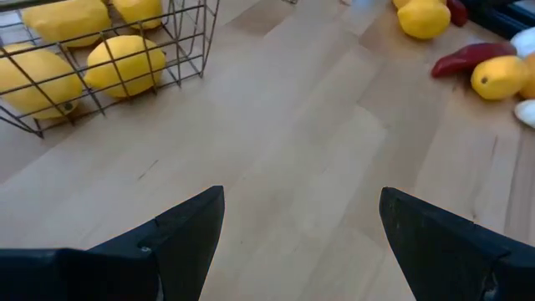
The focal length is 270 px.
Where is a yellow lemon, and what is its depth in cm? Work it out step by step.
Position in the image: (500, 75)
Edge pixels: (494, 58), (506, 96)
Size in pixels = sqrt((506 - 494)^2 + (96 - 58)^2) = 40 px
Actual size: about 4.8 cm
Depth = focal length * actual size / size in pixels = 270 * 4.8 / 40 = 32.4 cm
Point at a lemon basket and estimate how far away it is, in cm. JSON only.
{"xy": [94, 53], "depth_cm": 22.7}
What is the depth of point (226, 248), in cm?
21.3
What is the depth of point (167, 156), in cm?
24.1
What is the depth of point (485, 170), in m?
0.30
